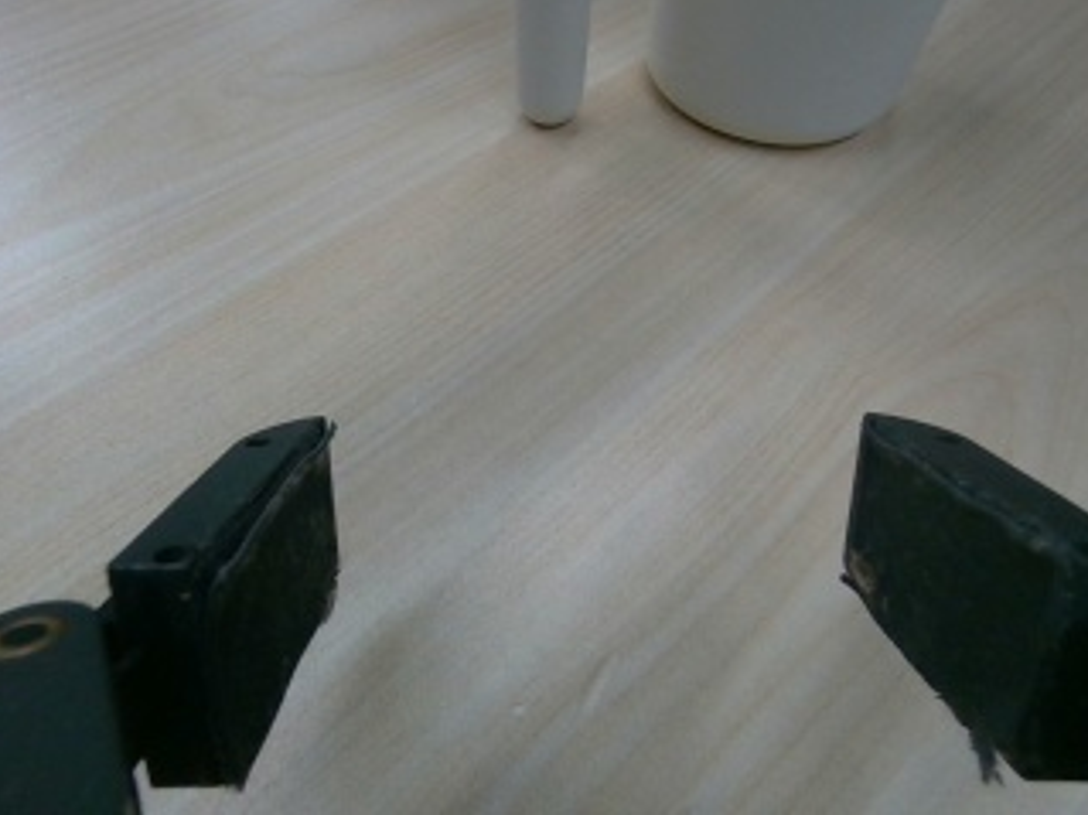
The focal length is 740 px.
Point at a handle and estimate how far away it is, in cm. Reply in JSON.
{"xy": [557, 56], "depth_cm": 17.9}
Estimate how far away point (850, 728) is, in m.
0.12
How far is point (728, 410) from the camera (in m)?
0.15
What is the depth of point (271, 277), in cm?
16.6
